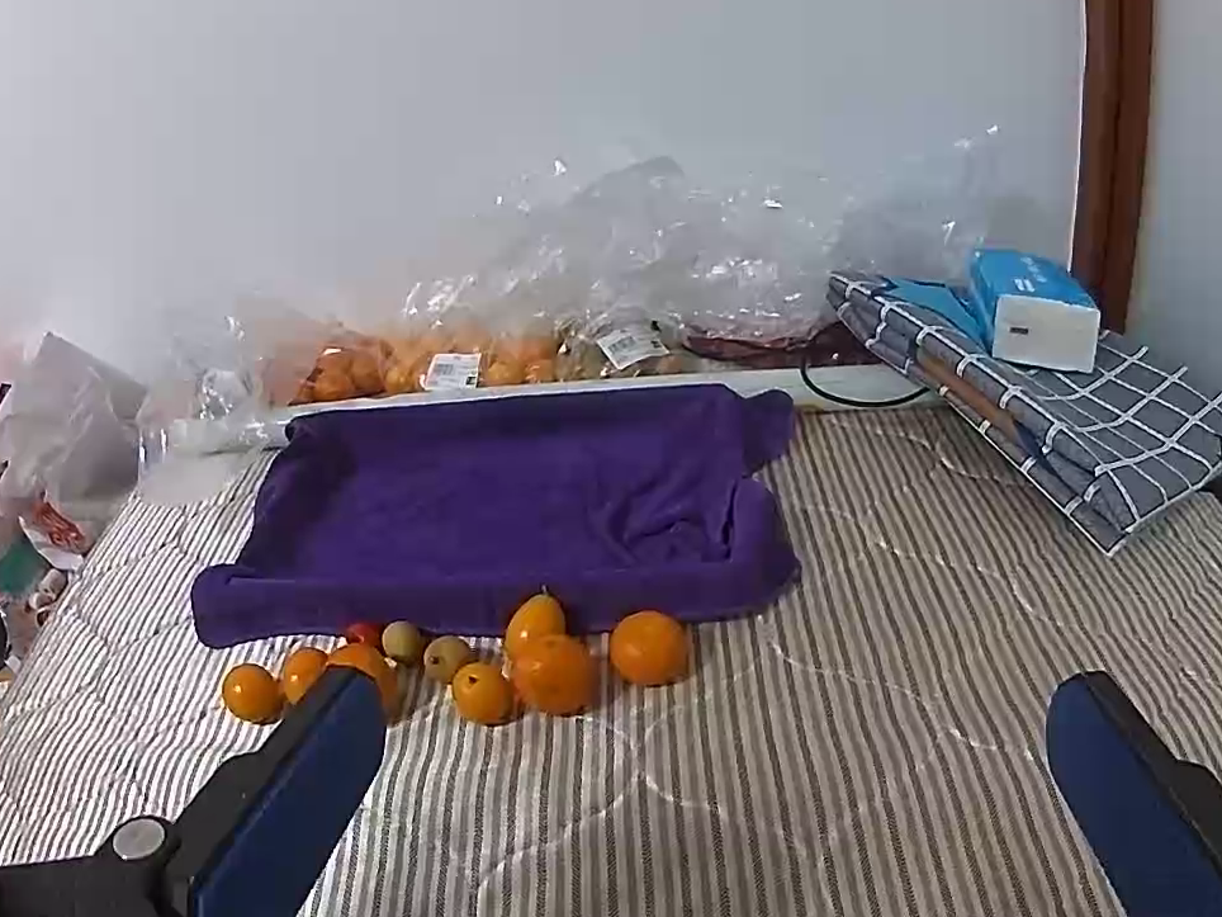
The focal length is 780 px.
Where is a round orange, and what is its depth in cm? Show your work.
Pixel: (549, 672)
Endpoints: (512, 674), (595, 674)
Apparent size = 595 − 512 = 83 px
Actual size ≈ 4.2 cm
Distance from the camera = focal length × actual size ÷ apparent size = 780 × 4.2 ÷ 83 = 39.5 cm
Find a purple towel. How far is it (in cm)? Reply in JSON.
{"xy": [620, 500], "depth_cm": 51.8}
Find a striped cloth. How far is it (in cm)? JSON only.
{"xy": [789, 907], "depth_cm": 28.9}
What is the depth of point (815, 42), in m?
0.641
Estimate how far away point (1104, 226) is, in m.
0.716
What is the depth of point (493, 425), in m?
0.591
